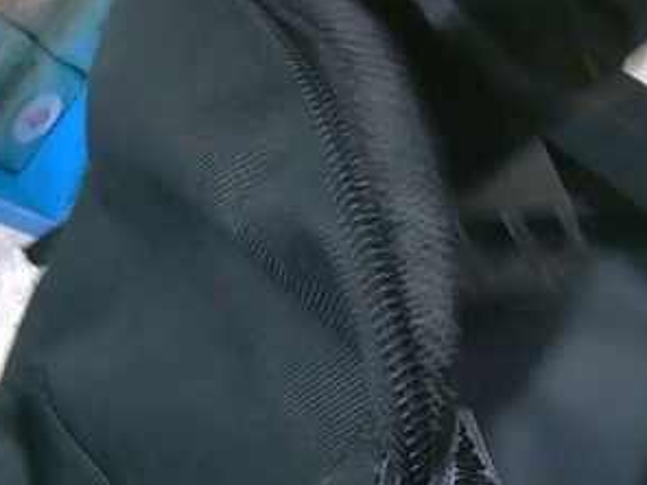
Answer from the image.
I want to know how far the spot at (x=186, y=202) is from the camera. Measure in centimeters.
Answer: 21.2
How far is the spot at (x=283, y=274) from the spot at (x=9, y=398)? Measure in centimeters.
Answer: 15.0
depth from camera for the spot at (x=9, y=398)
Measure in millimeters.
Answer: 294
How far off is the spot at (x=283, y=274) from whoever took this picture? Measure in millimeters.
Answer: 185
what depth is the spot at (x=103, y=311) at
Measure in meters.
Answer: 0.268
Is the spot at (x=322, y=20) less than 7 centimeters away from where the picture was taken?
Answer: No.
